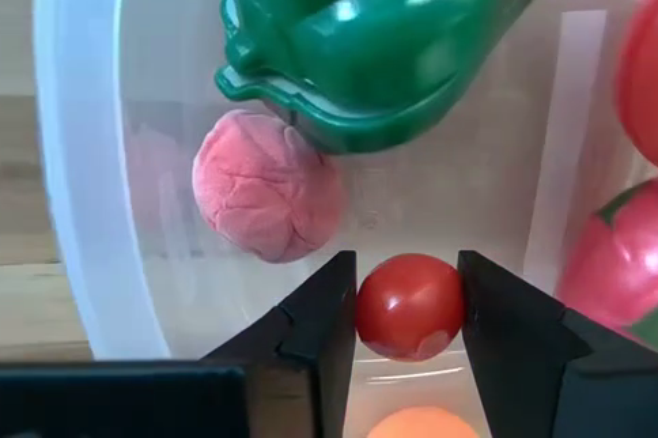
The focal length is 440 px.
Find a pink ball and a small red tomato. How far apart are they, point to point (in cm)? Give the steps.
Pink ball: at (267, 181), depth ≈ 7.5 cm
Small red tomato: at (408, 301), depth ≈ 8.6 cm
Difference across the image ≈ 3.4 cm
Depth difference = 8.6 - 7.5 = 1.1 cm
Distance = √(difference across the image² + depth difference²) = √(3.4² + 1.1²) = 3.6 cm
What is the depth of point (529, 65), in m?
0.10
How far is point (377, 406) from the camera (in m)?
0.15
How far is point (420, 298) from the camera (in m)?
0.09
